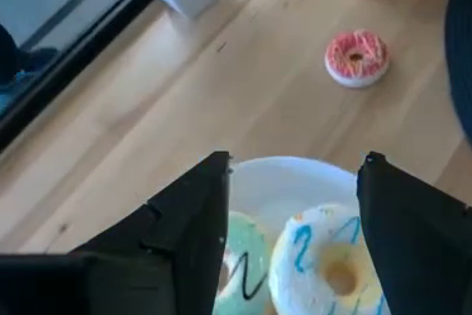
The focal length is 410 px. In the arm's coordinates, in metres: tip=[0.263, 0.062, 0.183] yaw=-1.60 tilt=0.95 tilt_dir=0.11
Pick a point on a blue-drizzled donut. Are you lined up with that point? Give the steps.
Blue-drizzled donut: at (329, 271)
Where the gripper would land if lowered straight down: (331, 278)
Error right in the picture ~ -0.001 m
Error up in the picture ~ 0.004 m
Picture right, in the arm's axes = (cos(yaw), sin(yaw)) = (cos(-1.60), sin(-1.60)) = (-0.029, -1.000)
Picture up, in the arm's axes = (-sin(yaw), cos(yaw)) = (1.000, -0.029)
Move = error right * picture right + error up * picture up = -0.001 * (-0.029, -1.000) + 0.004 * (1.000, -0.029) = (0.004, 0.001) m
Target = tip + move = (0.263, 0.062) + (0.004, 0.001) = (0.267, 0.063) m
Distance to move = sqrt(0.004**2 + 0.001**2) = 0.004 m
Lined up (within 0.02 m)? 0.004 < 0.02, so yes
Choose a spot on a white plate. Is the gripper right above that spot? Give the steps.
White plate: at (290, 176)
Where the gripper would land if lowered straight down: (331, 278)
Error right in the picture ~ -0.024 m
Error up in the picture ~ 0.075 m
Picture right, in the arm's axes = (cos(yaw), sin(yaw)) = (cos(-1.60), sin(-1.60)) = (-0.029, -1.000)
Picture up, in the arm's axes = (-sin(yaw), cos(yaw)) = (1.000, -0.029)
Move = error right * picture right + error up * picture up = -0.024 * (-0.029, -1.000) + 0.075 * (1.000, -0.029) = (0.076, 0.022) m
Target = tip + move = (0.263, 0.062) + (0.076, 0.022) = (0.339, 0.084) m
Distance to move = sqrt(0.076**2 + 0.022**2) = 0.079 m
Lined up (within 0.02 m)? 0.079 >= 0.02, so no
